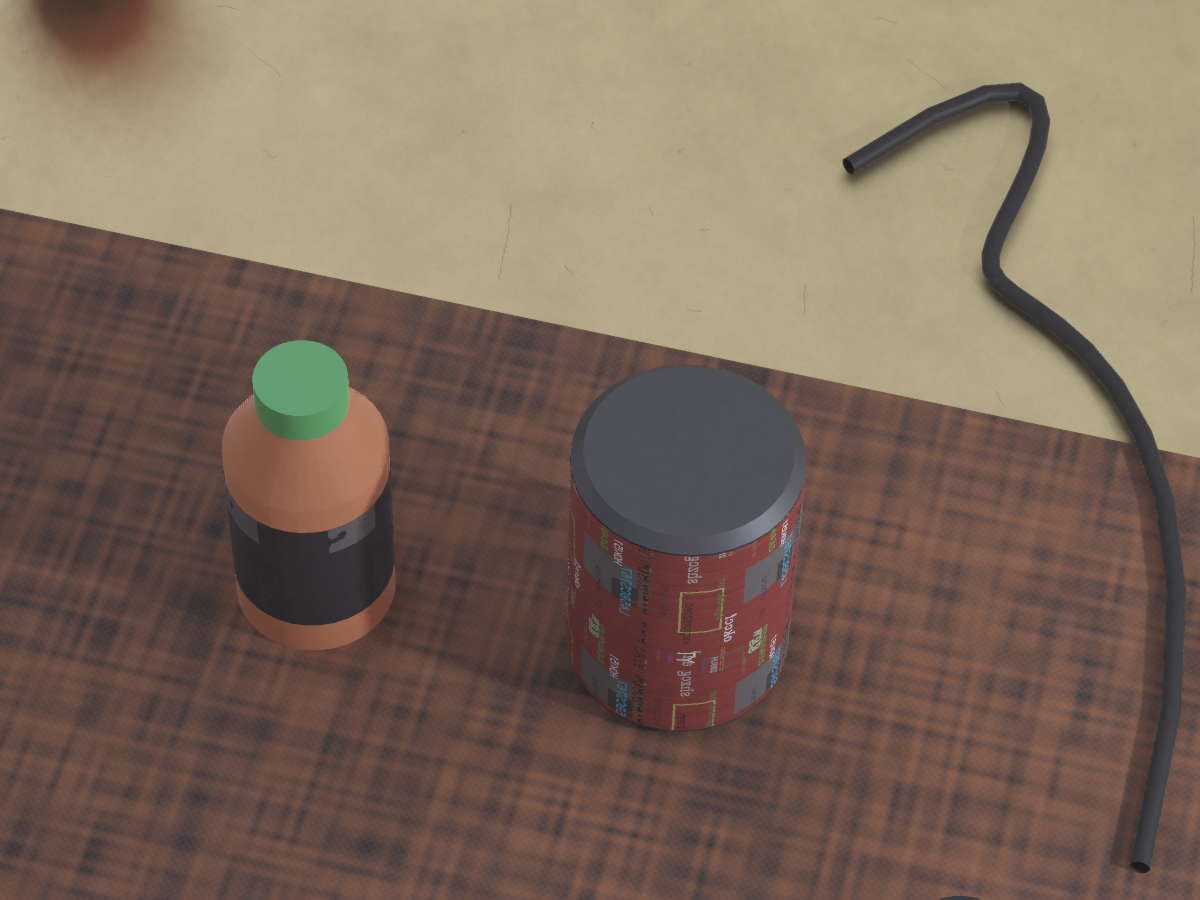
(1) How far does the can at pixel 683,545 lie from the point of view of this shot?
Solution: about 114 cm
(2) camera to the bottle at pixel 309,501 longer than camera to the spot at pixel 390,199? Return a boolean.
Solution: false
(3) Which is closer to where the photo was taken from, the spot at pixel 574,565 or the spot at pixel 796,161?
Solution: the spot at pixel 574,565
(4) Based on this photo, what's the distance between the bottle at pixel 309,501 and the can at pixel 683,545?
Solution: about 12 cm
